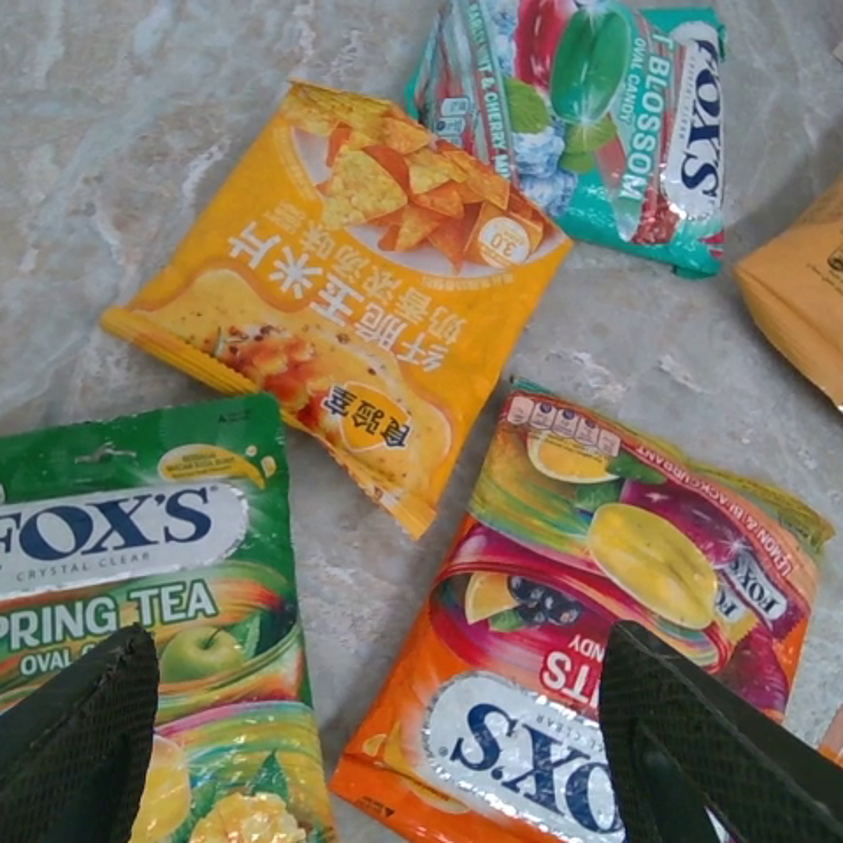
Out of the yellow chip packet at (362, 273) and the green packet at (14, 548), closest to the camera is the green packet.
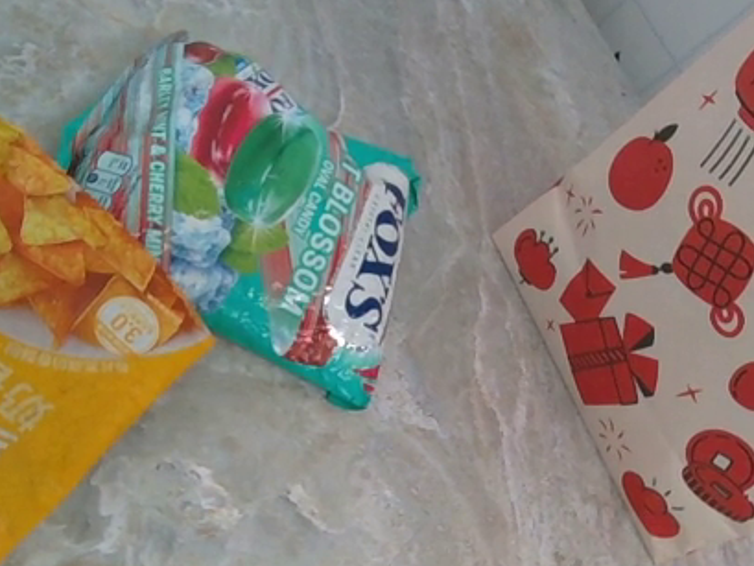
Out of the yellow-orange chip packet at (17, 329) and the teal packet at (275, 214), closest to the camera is the yellow-orange chip packet.
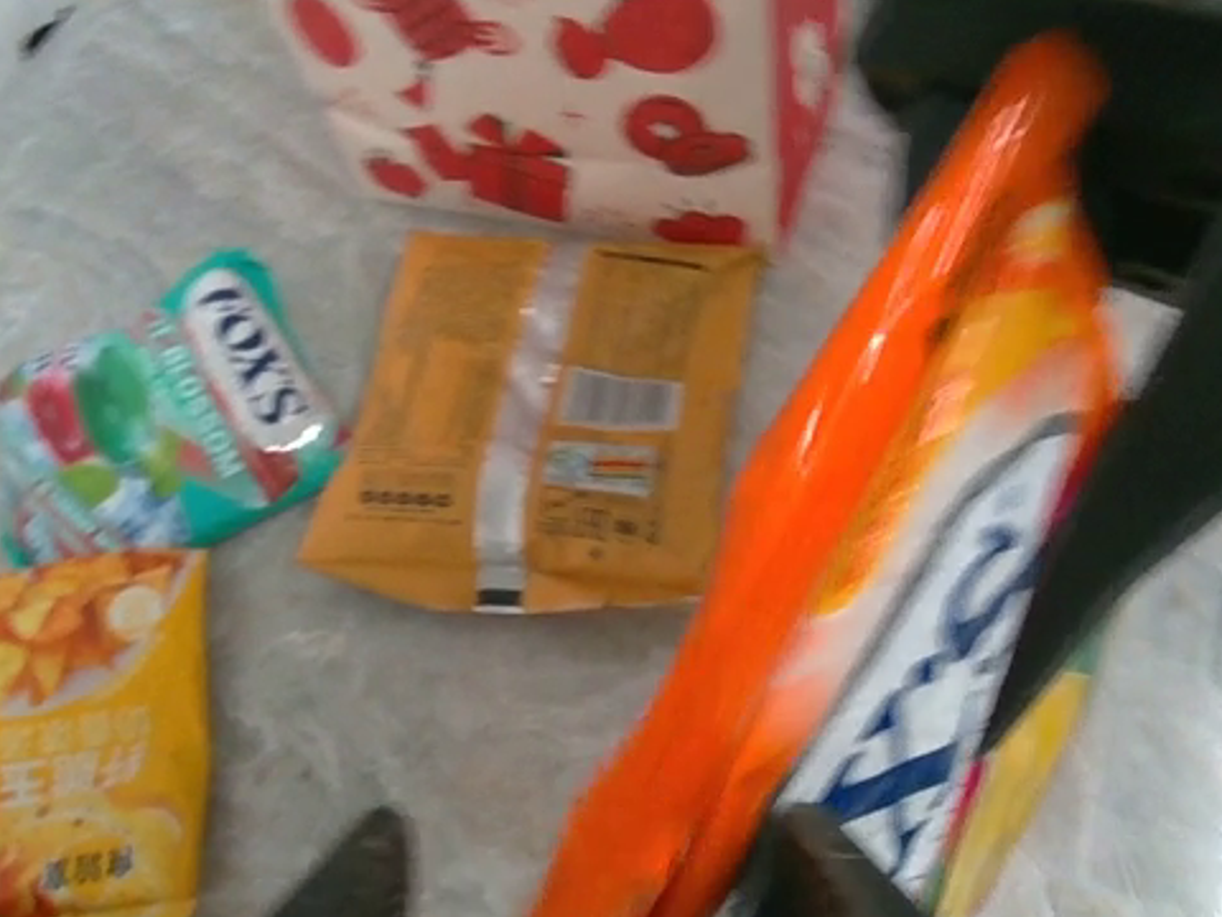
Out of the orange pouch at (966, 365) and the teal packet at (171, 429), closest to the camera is the orange pouch.
